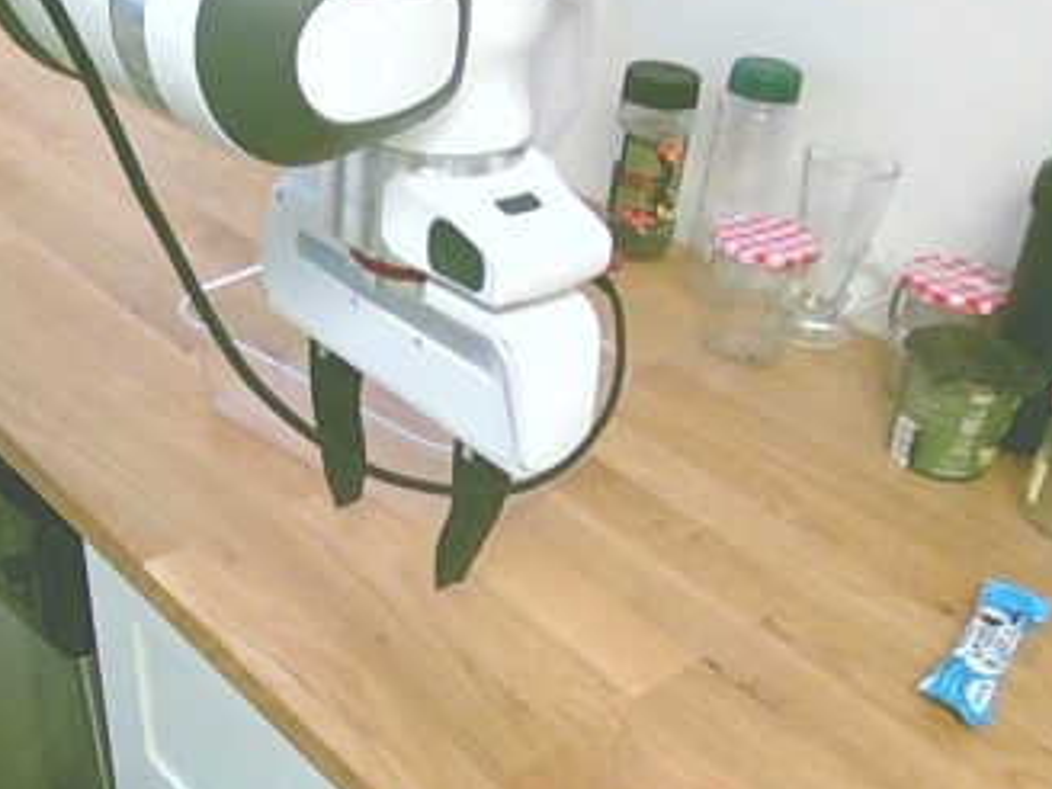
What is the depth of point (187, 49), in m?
0.400
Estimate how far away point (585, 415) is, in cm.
53.9
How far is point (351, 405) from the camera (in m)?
0.639
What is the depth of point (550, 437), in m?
0.528
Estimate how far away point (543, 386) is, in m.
0.511
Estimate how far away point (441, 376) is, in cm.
55.3
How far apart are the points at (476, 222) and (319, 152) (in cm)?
8.2
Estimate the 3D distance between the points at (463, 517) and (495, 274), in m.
0.141
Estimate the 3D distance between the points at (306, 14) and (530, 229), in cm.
13.5
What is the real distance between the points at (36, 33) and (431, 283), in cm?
17.3
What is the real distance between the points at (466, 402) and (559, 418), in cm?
4.5
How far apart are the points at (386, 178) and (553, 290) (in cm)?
8.0
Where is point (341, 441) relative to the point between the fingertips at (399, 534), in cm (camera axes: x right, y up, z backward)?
-2.9, 4.8, 0.8
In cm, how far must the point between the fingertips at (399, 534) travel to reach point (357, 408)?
6.8
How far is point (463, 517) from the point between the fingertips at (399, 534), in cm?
7.4
